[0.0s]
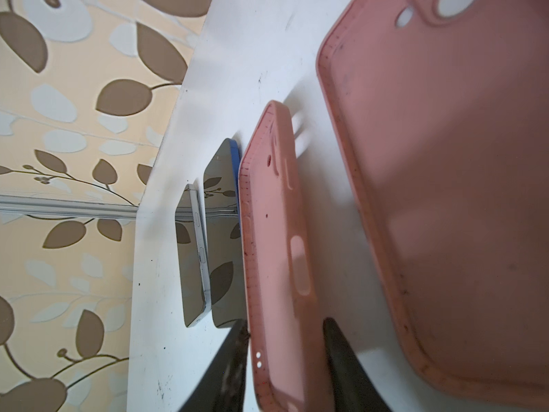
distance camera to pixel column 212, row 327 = 23 cm.
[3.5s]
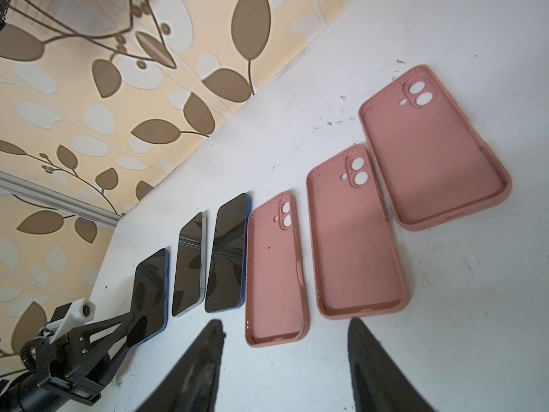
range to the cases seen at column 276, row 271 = 26 cm.
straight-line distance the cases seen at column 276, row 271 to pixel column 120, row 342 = 31 cm.
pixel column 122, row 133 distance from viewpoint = 59 cm.
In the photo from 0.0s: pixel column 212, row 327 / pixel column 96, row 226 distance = 72 cm.
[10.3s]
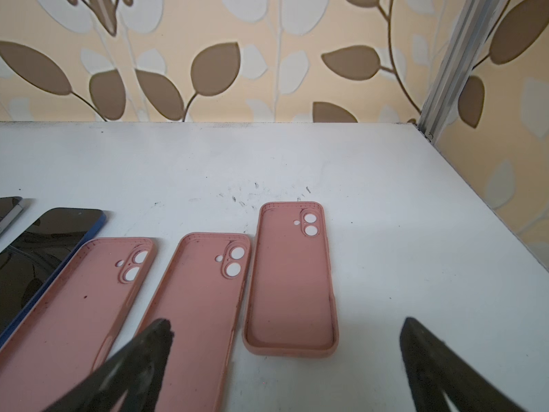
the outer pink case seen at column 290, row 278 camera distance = 21 cm.
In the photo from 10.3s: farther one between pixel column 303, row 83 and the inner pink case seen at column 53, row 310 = Pixel column 303, row 83.
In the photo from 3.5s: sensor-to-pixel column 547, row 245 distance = 13 cm.
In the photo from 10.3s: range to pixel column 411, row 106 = 46 cm.
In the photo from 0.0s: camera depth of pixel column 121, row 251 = 76 cm.
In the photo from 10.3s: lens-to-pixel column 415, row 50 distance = 40 cm.
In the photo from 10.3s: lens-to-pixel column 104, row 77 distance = 45 cm.
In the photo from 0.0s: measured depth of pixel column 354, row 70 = 11 cm.
